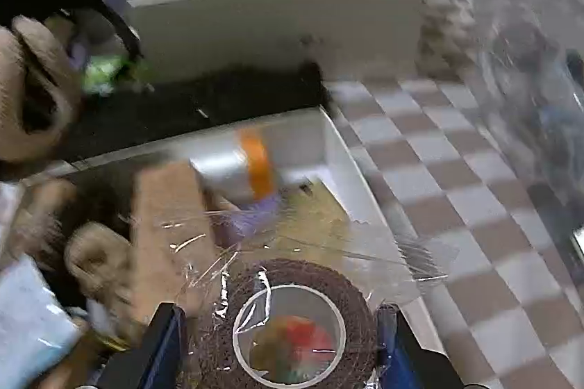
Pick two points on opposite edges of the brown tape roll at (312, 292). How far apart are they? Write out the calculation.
Real size ~ 4.1 cm
Edges: (225, 308), (363, 387)
Size in pixels = sqrt((363 - 225)**2 + (387 - 308)**2) = 159 px
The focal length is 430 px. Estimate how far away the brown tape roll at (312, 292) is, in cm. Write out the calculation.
Depth = focal length * real size / size in pixels = 430 * 4.1 / 159 = 11.1 cm
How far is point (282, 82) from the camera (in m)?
0.400
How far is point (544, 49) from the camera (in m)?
0.261
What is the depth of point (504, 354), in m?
0.219
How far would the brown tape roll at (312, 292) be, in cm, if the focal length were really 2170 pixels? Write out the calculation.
Depth = focal length * real size / size in pixels = 2170 * 4.1 / 159 = 56.0 cm
